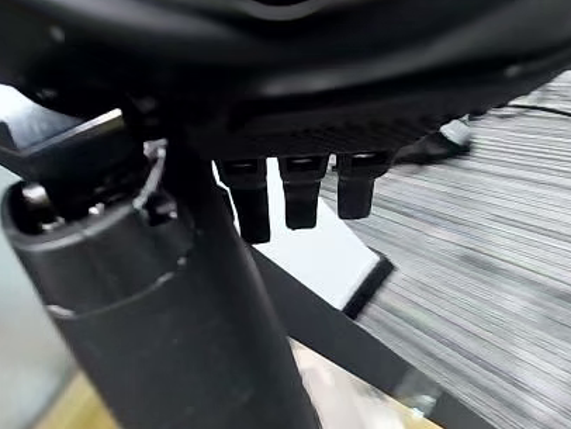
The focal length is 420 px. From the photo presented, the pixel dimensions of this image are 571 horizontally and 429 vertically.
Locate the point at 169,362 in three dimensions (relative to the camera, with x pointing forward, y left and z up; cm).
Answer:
(6.0, 1.7, -2.2)

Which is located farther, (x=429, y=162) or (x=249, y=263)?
(x=429, y=162)

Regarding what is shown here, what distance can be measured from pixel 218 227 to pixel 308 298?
0.155m

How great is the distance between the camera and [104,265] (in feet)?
0.172

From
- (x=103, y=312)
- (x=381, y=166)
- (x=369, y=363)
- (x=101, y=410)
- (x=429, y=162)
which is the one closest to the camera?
(x=103, y=312)

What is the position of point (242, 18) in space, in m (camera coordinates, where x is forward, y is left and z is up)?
(0.047, 0.005, 0.020)

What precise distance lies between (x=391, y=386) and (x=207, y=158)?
0.782 ft

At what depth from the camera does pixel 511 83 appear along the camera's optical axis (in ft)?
0.183

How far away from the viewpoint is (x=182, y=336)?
0.194ft

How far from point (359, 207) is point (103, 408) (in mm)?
403

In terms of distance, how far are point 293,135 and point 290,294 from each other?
14.9 cm

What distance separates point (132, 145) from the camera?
0.058 meters

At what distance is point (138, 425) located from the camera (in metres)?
0.065

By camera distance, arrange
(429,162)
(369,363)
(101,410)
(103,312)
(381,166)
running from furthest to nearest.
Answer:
(429,162) → (101,410) → (369,363) → (381,166) → (103,312)

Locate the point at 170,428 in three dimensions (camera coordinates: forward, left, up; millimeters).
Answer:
(65, 19, -35)

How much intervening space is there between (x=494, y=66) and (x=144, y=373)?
60 millimetres

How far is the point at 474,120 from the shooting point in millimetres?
785

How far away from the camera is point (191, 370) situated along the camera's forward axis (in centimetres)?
6.1

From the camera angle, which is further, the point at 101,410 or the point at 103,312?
the point at 101,410

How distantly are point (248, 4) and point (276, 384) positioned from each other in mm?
57

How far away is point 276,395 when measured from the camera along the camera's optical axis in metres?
0.071

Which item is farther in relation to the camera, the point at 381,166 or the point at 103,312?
the point at 381,166

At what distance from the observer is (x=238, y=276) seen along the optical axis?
0.219ft
